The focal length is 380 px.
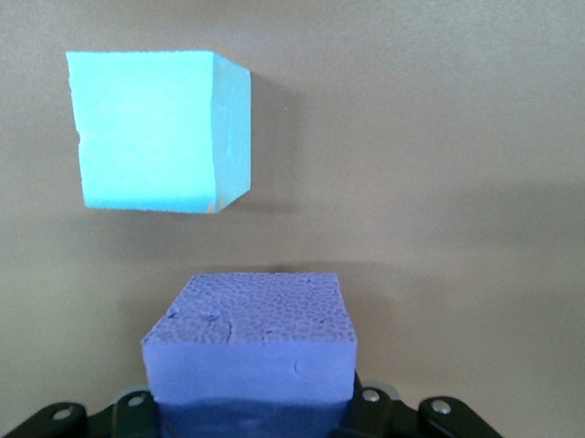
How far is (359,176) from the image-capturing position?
196 millimetres

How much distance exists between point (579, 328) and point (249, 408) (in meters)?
0.183

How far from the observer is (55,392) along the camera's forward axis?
9.43 inches

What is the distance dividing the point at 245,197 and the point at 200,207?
0.189 ft

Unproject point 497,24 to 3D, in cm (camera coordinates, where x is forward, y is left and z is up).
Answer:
(17.1, -9.3, 8.8)

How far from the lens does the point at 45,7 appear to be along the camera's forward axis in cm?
18.5

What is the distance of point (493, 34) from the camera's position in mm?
172

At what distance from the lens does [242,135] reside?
0.172 m

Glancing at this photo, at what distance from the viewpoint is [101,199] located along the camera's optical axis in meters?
0.144

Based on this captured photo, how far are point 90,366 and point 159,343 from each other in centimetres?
16.4

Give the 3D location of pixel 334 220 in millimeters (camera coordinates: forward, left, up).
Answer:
(203, -23, -1)

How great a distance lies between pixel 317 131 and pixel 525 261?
5.02 inches

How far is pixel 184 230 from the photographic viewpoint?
0.203 meters

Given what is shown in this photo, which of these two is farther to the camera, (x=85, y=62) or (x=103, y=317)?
(x=103, y=317)

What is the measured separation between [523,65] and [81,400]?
0.314 meters

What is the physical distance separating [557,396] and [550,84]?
0.544 ft

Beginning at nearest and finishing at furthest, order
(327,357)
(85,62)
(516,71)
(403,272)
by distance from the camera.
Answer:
(327,357)
(85,62)
(516,71)
(403,272)

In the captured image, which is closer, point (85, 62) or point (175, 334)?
point (175, 334)

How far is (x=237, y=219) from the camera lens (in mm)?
201

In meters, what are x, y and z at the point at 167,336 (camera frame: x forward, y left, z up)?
(0.109, 0.037, -0.035)

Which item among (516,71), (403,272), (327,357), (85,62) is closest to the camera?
(327,357)

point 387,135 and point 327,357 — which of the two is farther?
point 387,135

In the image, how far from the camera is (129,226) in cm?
20.6
